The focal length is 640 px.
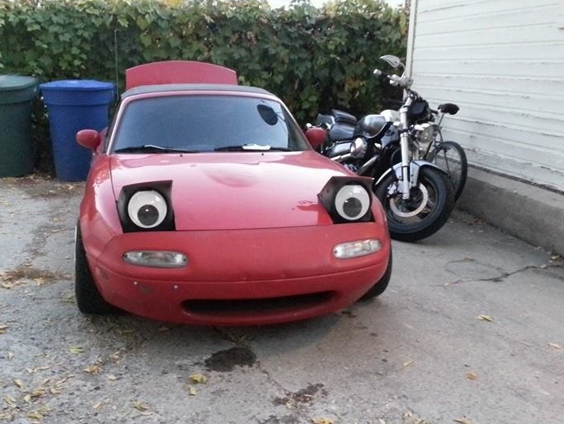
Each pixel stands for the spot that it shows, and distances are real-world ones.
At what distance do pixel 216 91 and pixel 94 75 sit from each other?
4510 mm

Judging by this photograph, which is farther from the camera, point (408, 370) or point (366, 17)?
point (366, 17)

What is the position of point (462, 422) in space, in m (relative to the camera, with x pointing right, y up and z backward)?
(0.81, -0.95, -2.92)

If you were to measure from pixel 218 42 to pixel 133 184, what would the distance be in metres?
6.02

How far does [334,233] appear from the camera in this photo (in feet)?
11.3

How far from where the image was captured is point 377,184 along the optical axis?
629 centimetres

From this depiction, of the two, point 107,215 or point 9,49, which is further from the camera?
point 9,49

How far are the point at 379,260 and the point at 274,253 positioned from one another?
0.63m

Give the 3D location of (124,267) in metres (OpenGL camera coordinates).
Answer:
(-0.79, -0.28, -3.17)

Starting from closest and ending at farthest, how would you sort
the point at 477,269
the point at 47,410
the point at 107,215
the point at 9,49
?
the point at 47,410 → the point at 107,215 → the point at 477,269 → the point at 9,49

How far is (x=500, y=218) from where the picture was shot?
637cm

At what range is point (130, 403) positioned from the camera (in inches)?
116

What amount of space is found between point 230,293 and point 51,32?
6499 millimetres

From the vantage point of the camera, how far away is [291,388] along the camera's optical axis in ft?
10.3

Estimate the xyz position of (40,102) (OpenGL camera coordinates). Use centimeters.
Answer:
(-327, 149, -857)

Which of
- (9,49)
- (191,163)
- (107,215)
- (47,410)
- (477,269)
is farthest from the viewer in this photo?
(9,49)

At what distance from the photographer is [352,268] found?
339cm

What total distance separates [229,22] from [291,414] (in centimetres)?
707

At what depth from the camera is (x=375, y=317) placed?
408 cm

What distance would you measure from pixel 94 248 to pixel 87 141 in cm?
184

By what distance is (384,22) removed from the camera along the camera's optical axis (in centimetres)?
943

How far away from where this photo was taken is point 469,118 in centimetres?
735

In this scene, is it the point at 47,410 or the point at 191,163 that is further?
the point at 191,163
